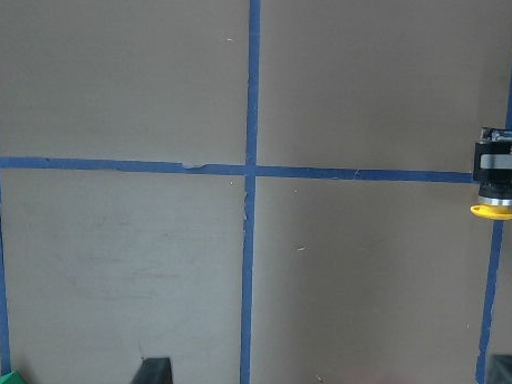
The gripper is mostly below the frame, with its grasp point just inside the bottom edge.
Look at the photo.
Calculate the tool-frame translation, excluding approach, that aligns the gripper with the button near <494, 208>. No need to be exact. 15 cm right, then 1 cm up
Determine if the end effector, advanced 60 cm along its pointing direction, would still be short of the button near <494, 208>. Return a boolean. false
